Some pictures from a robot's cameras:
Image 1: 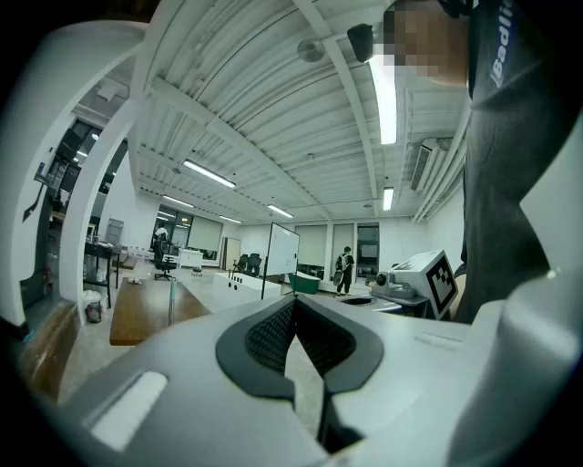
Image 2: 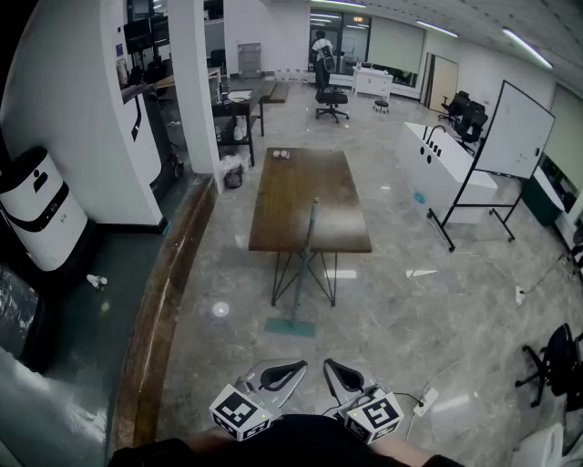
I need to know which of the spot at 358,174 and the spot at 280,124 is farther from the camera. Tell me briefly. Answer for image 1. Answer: It would be the spot at 358,174.
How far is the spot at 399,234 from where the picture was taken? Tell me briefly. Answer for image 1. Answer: 3.76 m, roughly.
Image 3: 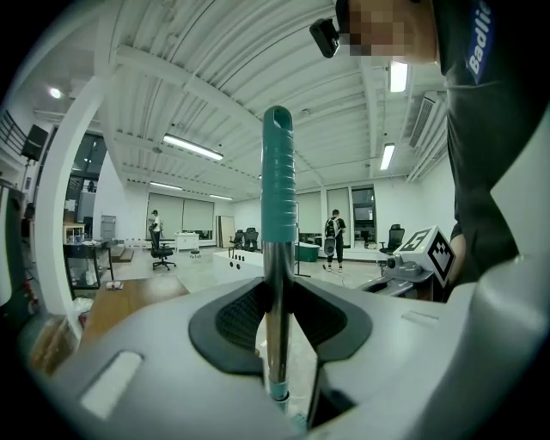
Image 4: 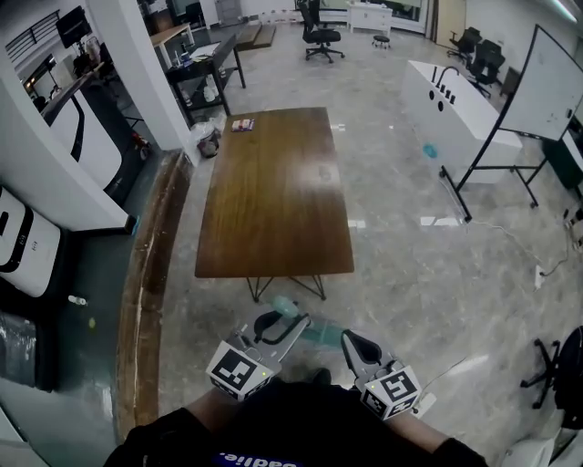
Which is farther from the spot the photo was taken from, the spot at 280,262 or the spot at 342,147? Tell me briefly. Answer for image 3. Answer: I think the spot at 342,147.
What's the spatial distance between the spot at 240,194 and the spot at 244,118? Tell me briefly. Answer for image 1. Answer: That's roughly 2.72 m.
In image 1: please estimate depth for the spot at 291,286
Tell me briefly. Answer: 4.58 m, roughly.
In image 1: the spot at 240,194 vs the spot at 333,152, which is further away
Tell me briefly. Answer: The spot at 240,194 is deeper.
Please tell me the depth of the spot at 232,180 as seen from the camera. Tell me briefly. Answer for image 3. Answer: Somewhere near 4.42 m.
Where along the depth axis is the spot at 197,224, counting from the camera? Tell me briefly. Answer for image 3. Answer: Roughly 5.11 m from the viewpoint.
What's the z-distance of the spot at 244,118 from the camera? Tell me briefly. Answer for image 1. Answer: 1.53 m.
